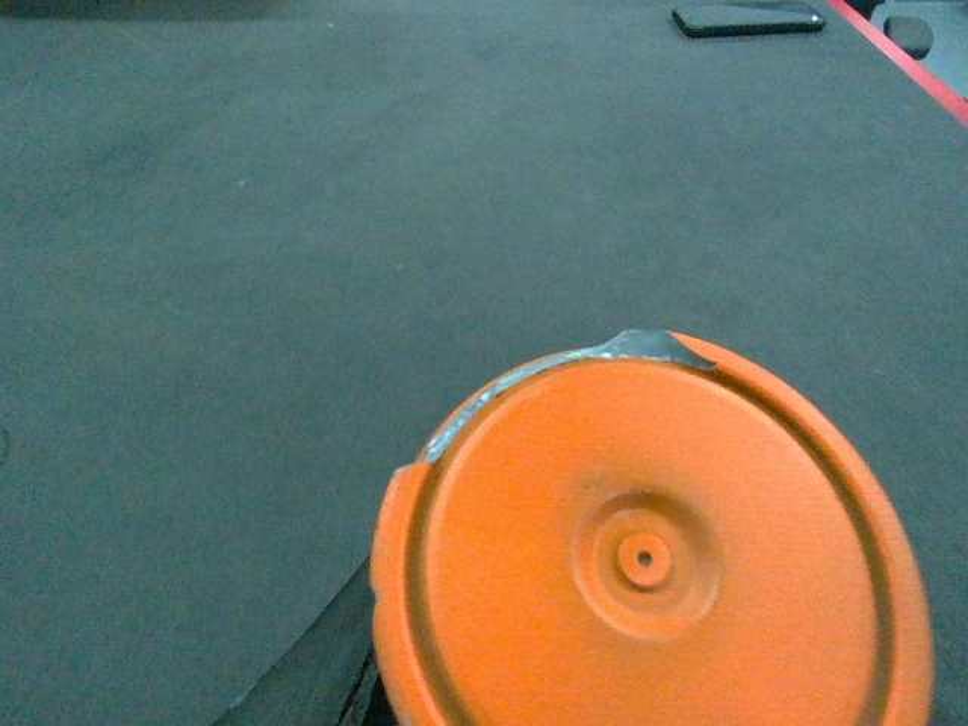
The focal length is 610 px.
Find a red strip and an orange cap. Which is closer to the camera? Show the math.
Red strip: pixel (879, 41), depth ≈ 70.2 cm
Orange cap: pixel (637, 536), depth ≈ 6.2 cm
Comparison: 6.2 < 70.2
Closer: orange cap
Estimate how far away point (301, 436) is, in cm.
30.5
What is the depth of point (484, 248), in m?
0.422
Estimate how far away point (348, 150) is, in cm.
53.3
